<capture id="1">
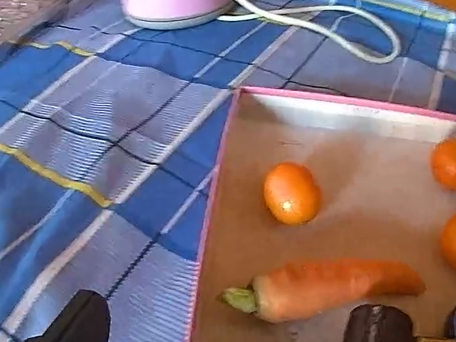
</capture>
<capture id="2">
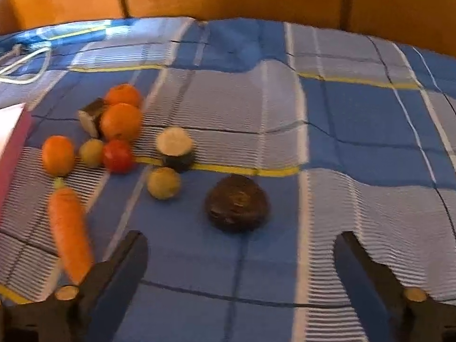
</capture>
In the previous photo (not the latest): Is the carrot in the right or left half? right
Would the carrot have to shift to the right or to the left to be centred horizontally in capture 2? right
